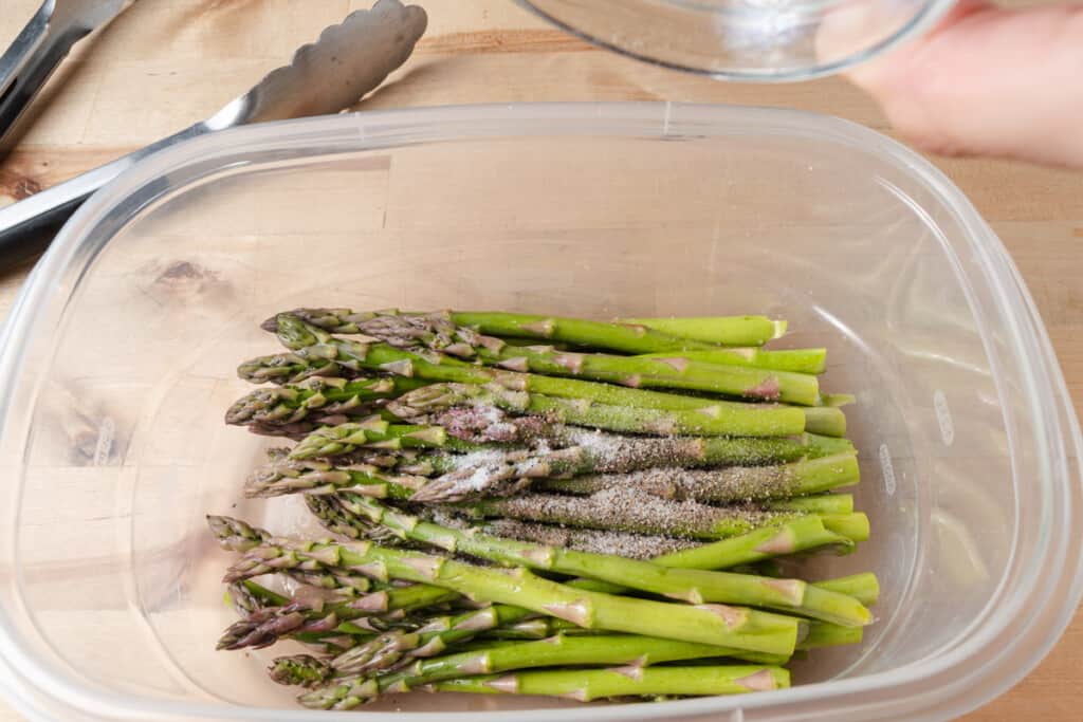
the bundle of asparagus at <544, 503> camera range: 36 centimeters
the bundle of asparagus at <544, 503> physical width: 11 centimeters
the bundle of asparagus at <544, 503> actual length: 19 centimeters
